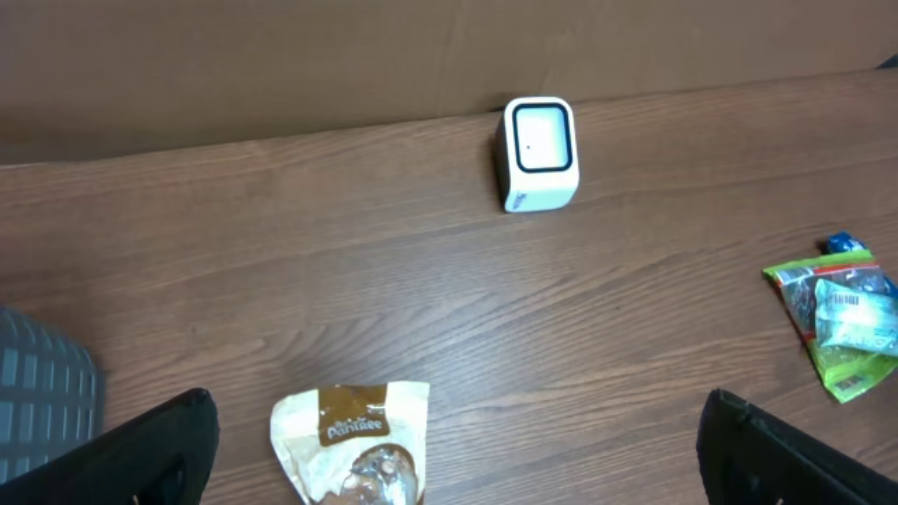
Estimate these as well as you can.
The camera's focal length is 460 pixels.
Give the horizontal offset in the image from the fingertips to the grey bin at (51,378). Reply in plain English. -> My estimate is 32.1 cm left.
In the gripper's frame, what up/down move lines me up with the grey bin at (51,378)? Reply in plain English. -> You'd move 17.5 cm down.
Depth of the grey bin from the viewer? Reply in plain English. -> It's about 36.0 cm away.
